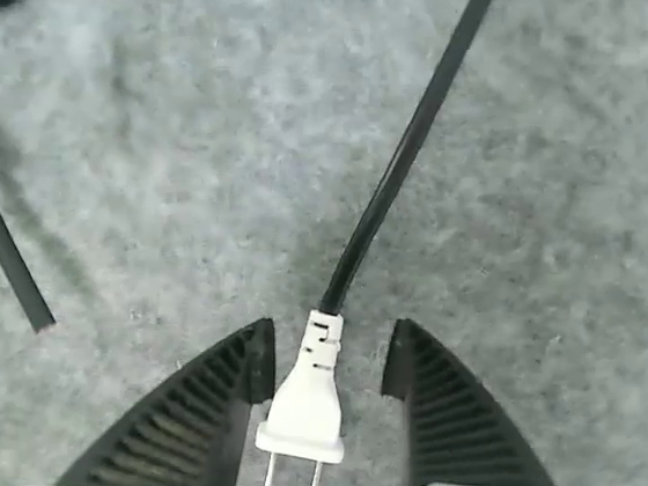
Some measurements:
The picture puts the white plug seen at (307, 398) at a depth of 13.8cm.
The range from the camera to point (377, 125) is 14.4cm.
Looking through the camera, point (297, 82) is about 14.1cm away.
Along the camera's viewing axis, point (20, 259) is 13.8cm out.
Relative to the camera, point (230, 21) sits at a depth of 13.8cm.
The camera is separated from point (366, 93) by 14.3cm.
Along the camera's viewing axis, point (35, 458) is 14.9cm out.
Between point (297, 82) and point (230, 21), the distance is 2.3cm.
